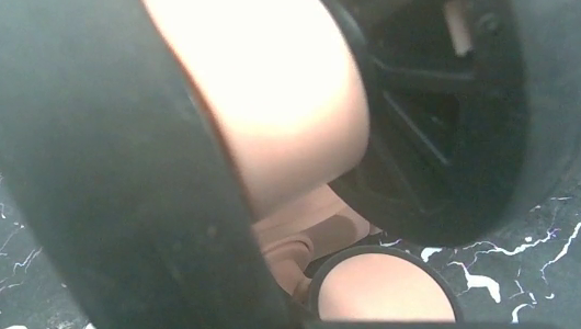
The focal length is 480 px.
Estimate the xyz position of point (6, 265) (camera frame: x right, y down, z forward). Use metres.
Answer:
(-0.163, 0.058, 0.251)

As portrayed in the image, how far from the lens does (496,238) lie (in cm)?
22.7

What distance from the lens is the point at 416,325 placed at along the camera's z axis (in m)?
0.035

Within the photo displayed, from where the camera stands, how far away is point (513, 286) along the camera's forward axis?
0.701ft

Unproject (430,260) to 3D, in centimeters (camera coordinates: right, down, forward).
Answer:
(6.3, 4.4, 22.4)

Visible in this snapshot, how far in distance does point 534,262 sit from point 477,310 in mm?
35

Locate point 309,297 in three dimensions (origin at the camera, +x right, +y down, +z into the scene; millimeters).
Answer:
(6, 47, 166)

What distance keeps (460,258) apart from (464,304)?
0.071 feet

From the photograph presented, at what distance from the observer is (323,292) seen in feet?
0.548

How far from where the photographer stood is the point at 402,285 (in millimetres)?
170

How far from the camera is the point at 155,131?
0.047 m

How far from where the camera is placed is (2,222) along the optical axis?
0.269 m

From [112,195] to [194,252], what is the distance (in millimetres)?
11

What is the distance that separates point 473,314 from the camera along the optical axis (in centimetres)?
20.9

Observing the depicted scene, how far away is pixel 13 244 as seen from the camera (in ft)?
0.849
